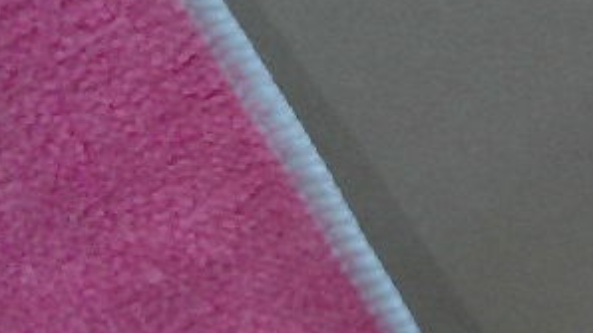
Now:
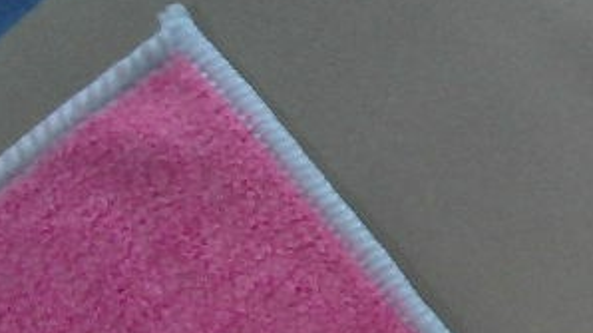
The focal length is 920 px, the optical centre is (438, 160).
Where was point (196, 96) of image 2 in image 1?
out of view
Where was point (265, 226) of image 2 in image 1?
out of view
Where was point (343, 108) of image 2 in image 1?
out of view
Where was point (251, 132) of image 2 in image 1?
out of view
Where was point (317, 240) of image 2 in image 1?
out of view
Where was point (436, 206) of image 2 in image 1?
out of view
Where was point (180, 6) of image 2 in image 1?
out of view
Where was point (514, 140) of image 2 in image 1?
out of view
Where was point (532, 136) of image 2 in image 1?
out of view
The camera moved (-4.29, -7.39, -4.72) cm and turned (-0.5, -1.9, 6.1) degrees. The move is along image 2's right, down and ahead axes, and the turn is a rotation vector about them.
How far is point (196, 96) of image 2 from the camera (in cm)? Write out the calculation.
Same point in image 1: out of view, so can't triangulate
Estimated depth ≈ 19.8 cm
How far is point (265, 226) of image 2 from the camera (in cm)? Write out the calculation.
Same point in image 1: out of view, so can't triangulate
Estimated depth ≈ 19.8 cm
